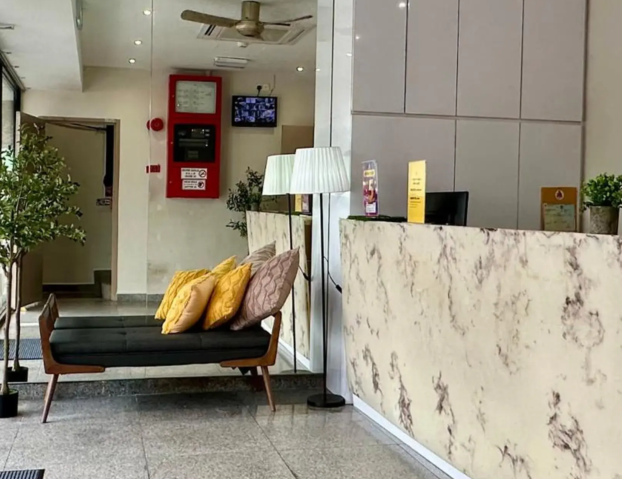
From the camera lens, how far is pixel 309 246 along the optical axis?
18.1 feet

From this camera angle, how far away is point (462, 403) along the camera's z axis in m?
3.52

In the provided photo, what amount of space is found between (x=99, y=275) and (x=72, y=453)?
168 cm

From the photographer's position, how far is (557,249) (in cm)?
271

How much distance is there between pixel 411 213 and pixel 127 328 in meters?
2.00

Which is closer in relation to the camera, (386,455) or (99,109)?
(386,455)

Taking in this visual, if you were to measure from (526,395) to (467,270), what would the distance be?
586 millimetres

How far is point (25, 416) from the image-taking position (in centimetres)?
486

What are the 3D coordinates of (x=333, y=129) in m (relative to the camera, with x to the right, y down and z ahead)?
(0.14, -0.72, 5.43)

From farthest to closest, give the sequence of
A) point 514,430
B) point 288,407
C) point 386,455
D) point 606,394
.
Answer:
1. point 288,407
2. point 386,455
3. point 514,430
4. point 606,394

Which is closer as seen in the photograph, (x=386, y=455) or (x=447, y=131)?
(x=386, y=455)

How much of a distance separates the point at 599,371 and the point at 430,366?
4.30 ft

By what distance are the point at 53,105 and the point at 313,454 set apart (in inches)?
135

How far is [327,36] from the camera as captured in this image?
17.8 feet

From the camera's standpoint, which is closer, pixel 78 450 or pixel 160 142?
pixel 78 450

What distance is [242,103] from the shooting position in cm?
552

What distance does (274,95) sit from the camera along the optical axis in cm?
554

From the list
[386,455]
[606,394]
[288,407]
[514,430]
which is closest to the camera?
[606,394]

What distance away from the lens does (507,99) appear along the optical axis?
535 centimetres

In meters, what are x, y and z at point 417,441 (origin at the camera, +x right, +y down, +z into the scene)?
(0.52, 0.98, 4.16)

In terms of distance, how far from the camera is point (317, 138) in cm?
554

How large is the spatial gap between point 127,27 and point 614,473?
4208mm

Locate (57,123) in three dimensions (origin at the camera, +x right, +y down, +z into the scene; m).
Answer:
(-1.81, -0.83, 6.03)
